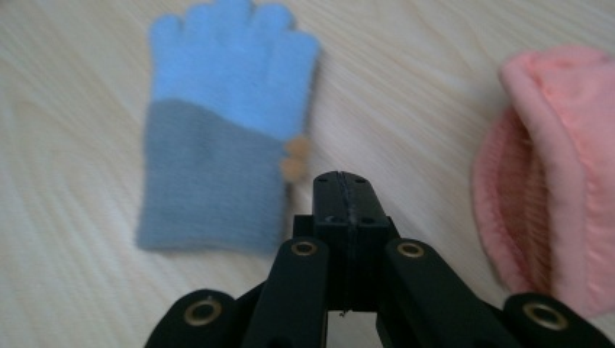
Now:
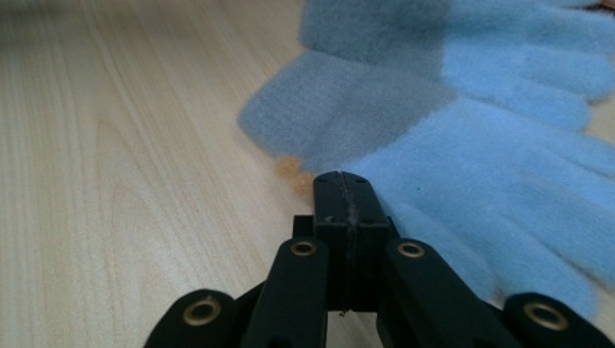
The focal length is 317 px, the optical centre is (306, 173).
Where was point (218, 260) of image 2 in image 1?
[70, 86]
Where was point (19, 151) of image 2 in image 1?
out of view
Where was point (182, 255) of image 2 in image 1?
[43, 89]
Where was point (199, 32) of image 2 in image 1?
out of view
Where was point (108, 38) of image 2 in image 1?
out of view
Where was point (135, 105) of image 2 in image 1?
out of view
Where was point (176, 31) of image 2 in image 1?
out of view
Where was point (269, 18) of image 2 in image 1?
out of view
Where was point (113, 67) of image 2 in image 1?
out of view
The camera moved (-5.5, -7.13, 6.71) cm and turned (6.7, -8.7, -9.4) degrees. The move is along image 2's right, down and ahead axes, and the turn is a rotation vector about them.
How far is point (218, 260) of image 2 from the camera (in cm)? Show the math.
In image 1: (70, 86)
Lens distortion: small
Corrected for the turn = (70, 86) rotated by (-6.7, 8.7, 9.4) degrees = (155, 101)
Parallax in y = 101 − 260 = -159 px
Pixels from centre = 101 − 173 = -72 px
Depth = (focal length × move down − pixels from centre × move ahead) / parallax = (317 × (-7.13) − (-72) × 6.71) / (-159) = (-2260.21 − (-483.12)) / (-159) = -1777.09 / (-159) = 11.2 cm
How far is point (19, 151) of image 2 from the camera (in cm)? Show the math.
In image 1: out of view, so can't triangulate
Depth ≈ 14.5 cm
